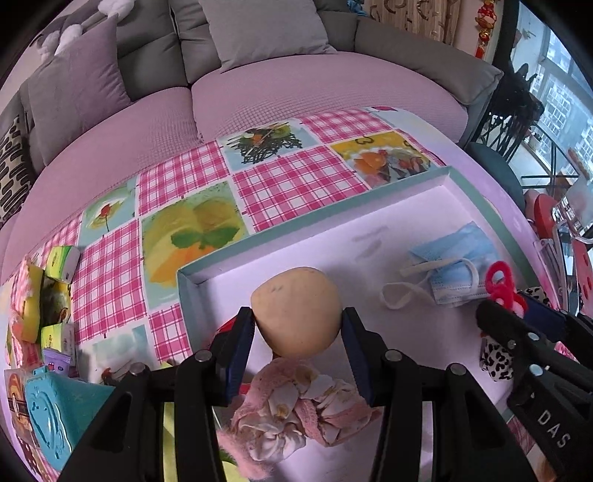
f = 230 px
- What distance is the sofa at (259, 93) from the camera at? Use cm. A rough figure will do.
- Around 38cm
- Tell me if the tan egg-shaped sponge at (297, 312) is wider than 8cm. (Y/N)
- N
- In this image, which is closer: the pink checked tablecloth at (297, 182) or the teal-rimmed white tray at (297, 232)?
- The teal-rimmed white tray
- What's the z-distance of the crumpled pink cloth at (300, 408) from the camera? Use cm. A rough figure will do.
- Around 11cm
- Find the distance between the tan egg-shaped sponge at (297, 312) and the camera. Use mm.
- Around 107mm
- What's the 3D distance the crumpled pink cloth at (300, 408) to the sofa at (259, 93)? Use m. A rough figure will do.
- Around 0.51m
